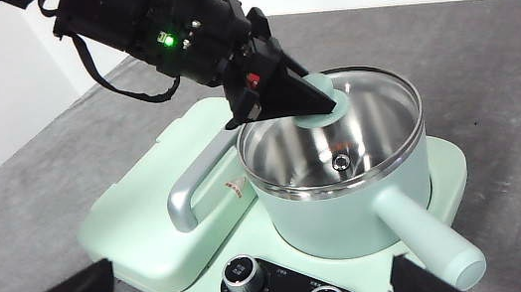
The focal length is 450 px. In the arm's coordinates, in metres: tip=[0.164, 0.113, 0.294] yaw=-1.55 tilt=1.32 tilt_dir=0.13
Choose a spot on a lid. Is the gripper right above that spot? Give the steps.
Lid: pixel (299, 160)
Where the gripper would land: below the image
Gap right in the image ≈ -0.014 m
Gap up in the image ≈ 0.242 m
Image right, in the arm's axes = (cos(yaw), sin(yaw)) = (cos(-1.55), sin(-1.55)) = (0.021, -1.000)
Image up, in the arm's axes = (-sin(yaw), cos(yaw)) = (1.000, 0.021)
Move = gap right × image right + gap up × image up = -0.014 × (0.021, -1.000) + 0.242 × (1.000, 0.021) = (0.242, 0.019) m
Goal = tip + move = (0.164, 0.113) + (0.242, 0.019) = (0.406, 0.132) m
Length of the move = √(0.242² + 0.019²) = 0.243 m
Lined up (within 0.02 m)? 0.243 ≥ 0.02, so no
